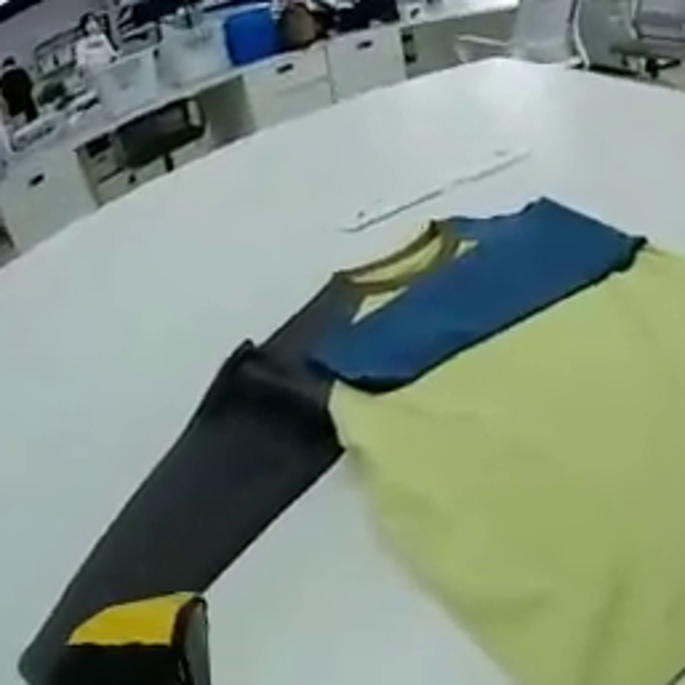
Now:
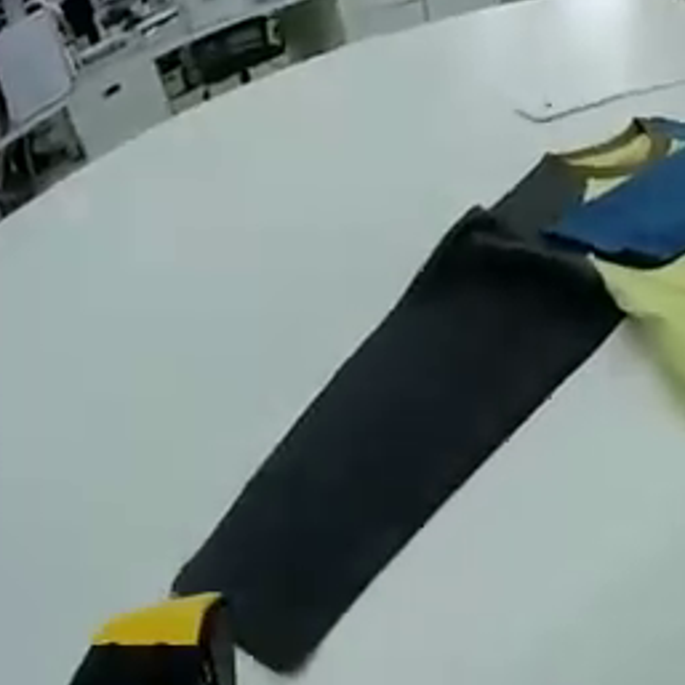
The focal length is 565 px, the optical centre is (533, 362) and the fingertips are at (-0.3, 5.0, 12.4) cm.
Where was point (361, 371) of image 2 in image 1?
[145, 499]
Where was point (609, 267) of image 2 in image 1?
[346, 395]
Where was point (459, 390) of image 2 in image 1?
[207, 516]
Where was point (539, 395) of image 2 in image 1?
[261, 526]
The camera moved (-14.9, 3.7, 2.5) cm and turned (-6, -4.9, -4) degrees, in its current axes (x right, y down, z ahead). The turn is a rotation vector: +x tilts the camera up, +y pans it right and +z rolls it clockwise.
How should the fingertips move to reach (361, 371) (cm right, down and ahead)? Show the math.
Match in image 1: (145, 499)
Lens distortion: too large to triangulate
Depth ≈ 33.0 cm
Right of the camera ≈ -10.4 cm
Down from the camera ≈ 0.6 cm
Offset = (right, down, depth) − fingertips = (-10.4, 0.6, 33.0) − (-0.3, 5.0, 12.4) = (-10.1, -4.4, 20.6) cm
Is that point where the fingertips would close? no
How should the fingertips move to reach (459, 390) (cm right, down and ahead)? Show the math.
Match in image 1: (207, 516)
Lens distortion: too large to triangulate
Depth ≈ 31.6 cm
Right of the camera = (x − centre x) × depth ÷ focal length = (459 − 533) × 31.6 ÷ 565 = -4.1 cm
Down from the camera = (y − centre y) × depth ÷ focal length = (390 − 362) × 31.6 ÷ 565 = 1.6 cm
Offset = (right, down, depth) − fingertips = (-4.1, 1.6, 31.6) − (-0.3, 5.0, 12.4) = (-3.8, -3.4, 19.2) cm
Is that point where the fingertips would close? no
